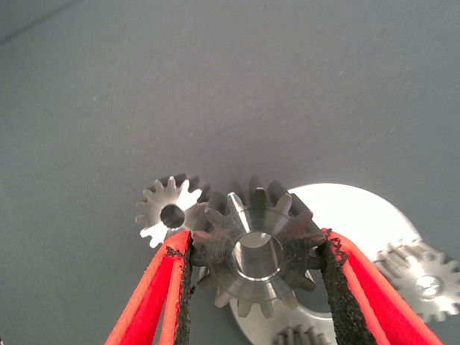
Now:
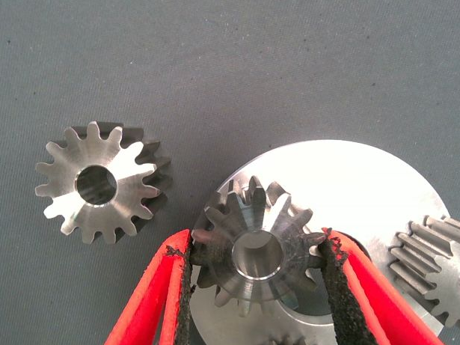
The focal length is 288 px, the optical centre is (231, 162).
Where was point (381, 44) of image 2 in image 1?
[362, 116]
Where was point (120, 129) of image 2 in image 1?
[188, 180]
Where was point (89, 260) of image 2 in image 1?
hidden
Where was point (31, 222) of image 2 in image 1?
[123, 239]
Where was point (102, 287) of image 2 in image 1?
hidden
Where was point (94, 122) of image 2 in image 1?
[172, 176]
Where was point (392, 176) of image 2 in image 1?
[373, 210]
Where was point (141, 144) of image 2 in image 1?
[200, 190]
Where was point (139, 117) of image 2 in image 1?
[196, 169]
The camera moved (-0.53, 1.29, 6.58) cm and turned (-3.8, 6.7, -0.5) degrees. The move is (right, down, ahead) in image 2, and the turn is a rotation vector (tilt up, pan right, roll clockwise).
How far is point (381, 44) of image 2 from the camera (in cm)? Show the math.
In image 1: (362, 116)
Lens distortion: small
Without the rotation = (362, 116) rotated by (3.8, -6.7, 0.5) degrees = (325, 100)
Shift in x = 325 - 381 = -56 px
Pixels from centre = 325 - 231 = 94 px
Depth = (focal length * move right - pixels from centre * move ahead) / shift = (288 * (-0.53) - 94 * 6.58) / (-56) = (-152.64 - 618.52) / (-56) = -771.16 / (-56) = 13.8 cm
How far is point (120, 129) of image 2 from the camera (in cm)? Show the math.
In image 1: (188, 180)
Lens distortion: small
Without the rotation = (188, 180) rotated by (3.8, -6.7, 0.5) degrees = (153, 161)
Shift in x = 153 - 120 = 33 px
Pixels from centre = 153 - 231 = -78 px
Depth = (focal length * move right - pixels from centre * move ahead) / shift = (288 * (-0.53) - (-78) * 6.58) / 33 = (-152.64 - (-513.24)) / 33 = 360.6 / 33 = 10.9 cm
